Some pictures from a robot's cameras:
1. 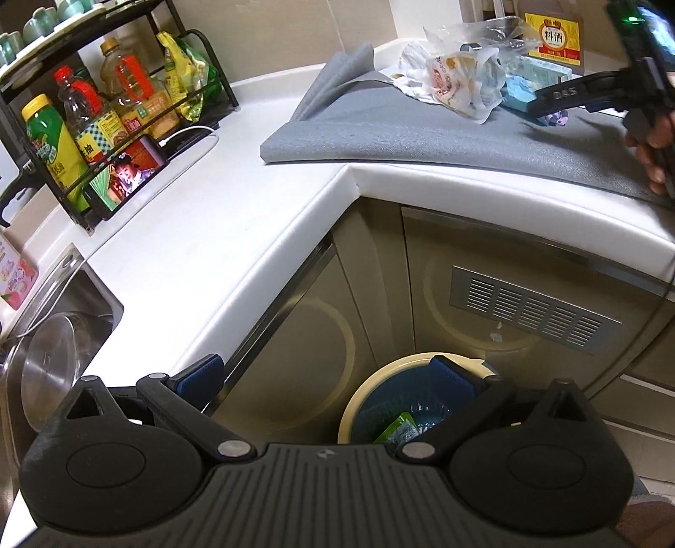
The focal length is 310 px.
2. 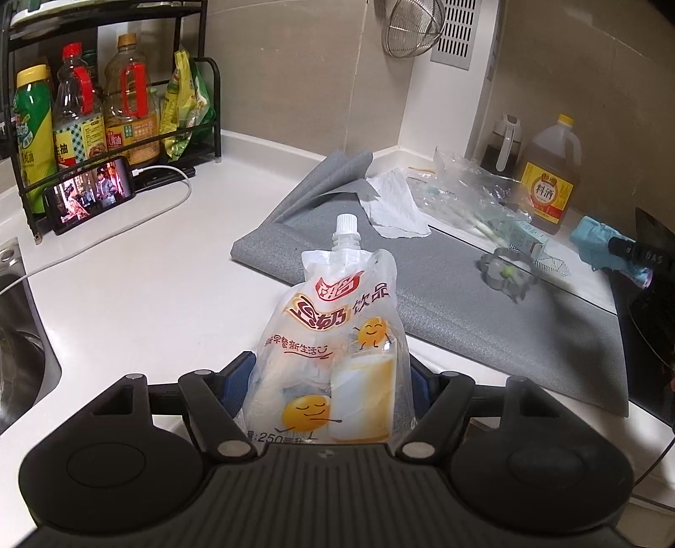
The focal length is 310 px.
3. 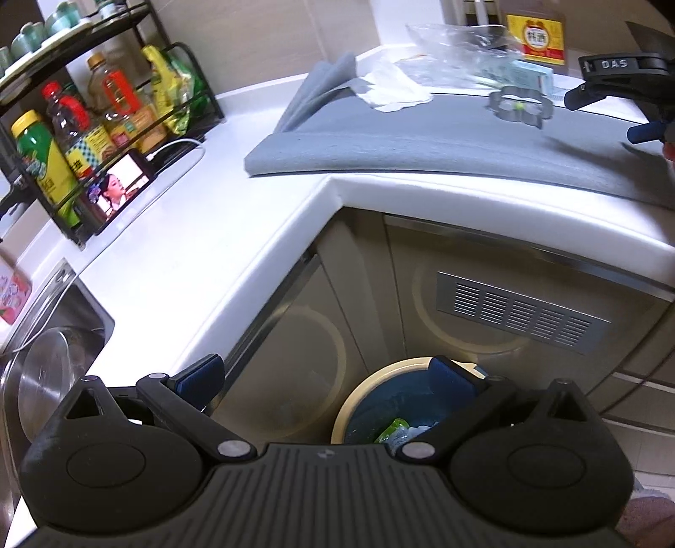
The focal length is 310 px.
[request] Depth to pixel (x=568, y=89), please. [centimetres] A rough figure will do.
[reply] 32
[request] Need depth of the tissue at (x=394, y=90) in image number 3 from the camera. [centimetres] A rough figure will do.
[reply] 42
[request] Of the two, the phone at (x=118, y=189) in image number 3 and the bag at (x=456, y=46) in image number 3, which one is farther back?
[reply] phone
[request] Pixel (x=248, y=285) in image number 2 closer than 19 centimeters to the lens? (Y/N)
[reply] N.
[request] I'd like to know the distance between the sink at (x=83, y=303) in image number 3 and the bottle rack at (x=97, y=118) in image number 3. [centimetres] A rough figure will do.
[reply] 36
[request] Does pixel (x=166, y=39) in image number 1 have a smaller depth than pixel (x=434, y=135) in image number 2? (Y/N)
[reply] Y.
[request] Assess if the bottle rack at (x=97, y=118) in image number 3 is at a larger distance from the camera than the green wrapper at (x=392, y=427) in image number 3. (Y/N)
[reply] N.
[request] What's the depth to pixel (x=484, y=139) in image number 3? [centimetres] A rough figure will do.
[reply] 26
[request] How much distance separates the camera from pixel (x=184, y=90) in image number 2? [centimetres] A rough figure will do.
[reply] 44
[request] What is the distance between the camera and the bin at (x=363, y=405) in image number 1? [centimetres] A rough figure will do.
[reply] 46
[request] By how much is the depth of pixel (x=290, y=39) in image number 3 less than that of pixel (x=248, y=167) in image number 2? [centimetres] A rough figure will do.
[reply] 15
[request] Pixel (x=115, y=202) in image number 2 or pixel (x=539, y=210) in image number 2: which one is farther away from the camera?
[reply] pixel (x=539, y=210) in image number 2
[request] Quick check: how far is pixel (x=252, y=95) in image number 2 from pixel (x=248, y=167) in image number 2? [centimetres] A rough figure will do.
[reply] 15
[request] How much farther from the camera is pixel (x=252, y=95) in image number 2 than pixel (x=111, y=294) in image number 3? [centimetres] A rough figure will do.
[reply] 22
